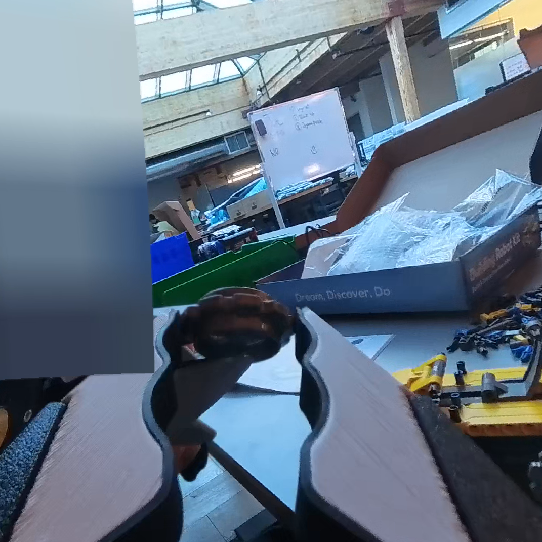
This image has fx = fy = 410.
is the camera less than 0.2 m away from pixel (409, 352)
No.
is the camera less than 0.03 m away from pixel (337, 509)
No.
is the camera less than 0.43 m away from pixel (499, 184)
No.
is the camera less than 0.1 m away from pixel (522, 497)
Yes.
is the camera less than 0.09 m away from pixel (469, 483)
Yes.
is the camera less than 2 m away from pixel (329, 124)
No.
